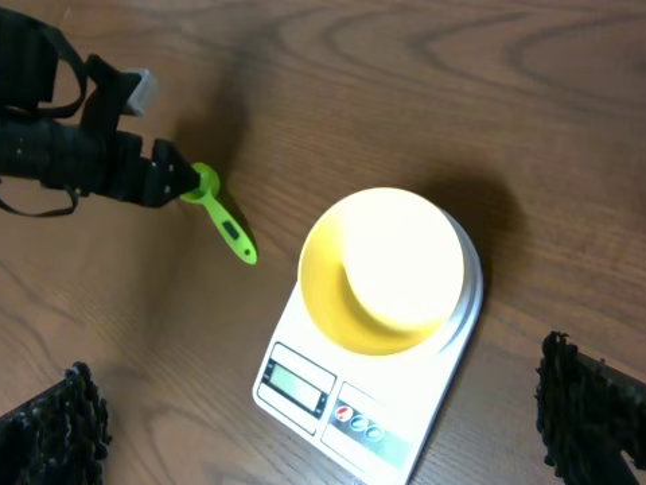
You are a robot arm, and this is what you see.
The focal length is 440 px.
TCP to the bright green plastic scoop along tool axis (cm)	39
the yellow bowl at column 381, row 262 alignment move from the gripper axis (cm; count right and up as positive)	[6, -9]
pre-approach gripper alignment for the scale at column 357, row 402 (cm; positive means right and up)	[4, -19]
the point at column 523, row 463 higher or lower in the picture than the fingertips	lower
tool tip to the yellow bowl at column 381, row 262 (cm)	25
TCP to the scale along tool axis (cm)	19
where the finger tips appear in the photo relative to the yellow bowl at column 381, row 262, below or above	below
